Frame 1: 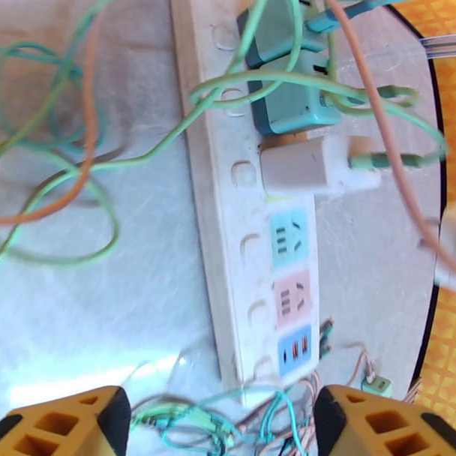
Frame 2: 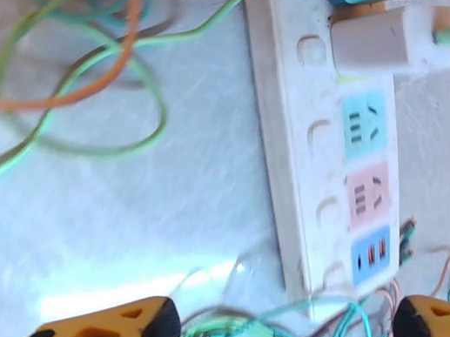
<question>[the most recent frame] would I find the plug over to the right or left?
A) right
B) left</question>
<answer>A</answer>
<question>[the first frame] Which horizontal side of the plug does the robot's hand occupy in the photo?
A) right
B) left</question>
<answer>B</answer>
